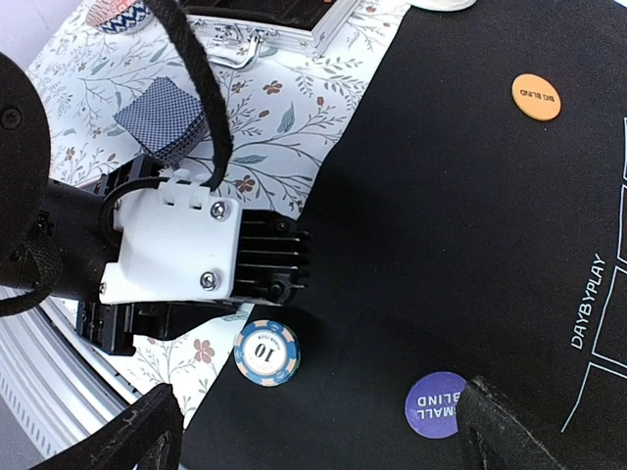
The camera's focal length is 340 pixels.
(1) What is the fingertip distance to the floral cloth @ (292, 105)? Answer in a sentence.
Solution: The floral cloth sits 24.0 cm from the gripper's fingertips.
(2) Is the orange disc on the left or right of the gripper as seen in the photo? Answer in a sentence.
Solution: With respect to the fingers, the orange disc is located on the right.
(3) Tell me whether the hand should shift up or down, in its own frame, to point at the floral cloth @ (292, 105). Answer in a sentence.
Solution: In the gripper frame, pointing straight at the floral cloth @ (292, 105) requires the gripper to move up.
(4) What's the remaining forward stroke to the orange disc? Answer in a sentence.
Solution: In the gripper's forward direction, the gap from the tips to the orange disc measures 19.7 cm.
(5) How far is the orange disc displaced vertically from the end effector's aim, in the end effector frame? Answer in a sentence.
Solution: In the gripper's frame, the orange disc sits relative to its pointing line, up or down, at 9.6 cm up.
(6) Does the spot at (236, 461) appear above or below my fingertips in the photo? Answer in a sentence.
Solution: The spot at (236, 461) appears below the fingertips in the photo.
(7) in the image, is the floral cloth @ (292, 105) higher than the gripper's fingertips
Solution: Yes.
